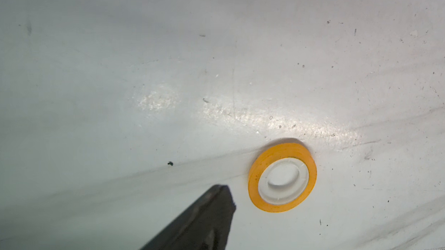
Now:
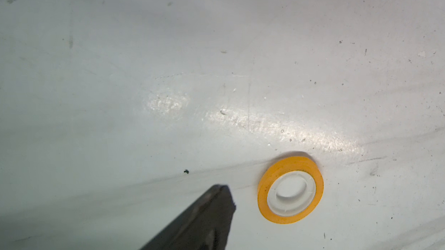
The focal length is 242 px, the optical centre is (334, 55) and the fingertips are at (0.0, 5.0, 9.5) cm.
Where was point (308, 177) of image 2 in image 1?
[301, 164]
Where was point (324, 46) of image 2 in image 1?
[311, 27]
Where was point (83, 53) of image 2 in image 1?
[43, 41]
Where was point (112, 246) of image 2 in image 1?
[100, 244]
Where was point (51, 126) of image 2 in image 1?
[16, 120]
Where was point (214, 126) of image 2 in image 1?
[197, 115]
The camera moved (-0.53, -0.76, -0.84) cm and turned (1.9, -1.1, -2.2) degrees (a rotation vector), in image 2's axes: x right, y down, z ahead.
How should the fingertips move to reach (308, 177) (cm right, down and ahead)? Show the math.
Same point in image 1: (301, 164)
Lens distortion: small
Without the rotation = (301, 164) rotated by (-1.9, 1.1, 2.2) degrees = (301, 172)
Disparity in x = 301 - 308 = -7 px, too small to triangulate
Estimated depth: about 20.9 cm
Right of the camera: about -2.2 cm
Down from the camera: about 9.9 cm
From the fingertips = (right, down, depth) - fingertips = (-2.2, 9.9, 20.9) - (0.0, 5.0, 9.5) = (-2.2, 4.9, 11.4) cm
Would closing now pinch that exact spot? no
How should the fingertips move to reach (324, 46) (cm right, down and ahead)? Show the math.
Same point in image 1: (311, 27)
Lens distortion: small, but non-square pixels can throw off triangulation
Estimated depth: about 18.9 cm
Right of the camera = (x - centre x) * depth / focal length = (324 - 334) * 18.9 / 242 = -0.8 cm
Down from the camera = (y - centre y) * depth / focal length = (46 - 55) * 18.9 / 242 = -0.7 cm
From the fingertips = (right, down, depth) - fingertips = (-0.8, -0.7, 18.9) - (0.0, 5.0, 9.5) = (-0.8, -5.7, 9.4) cm
Would closing now pinch that exact spot? no
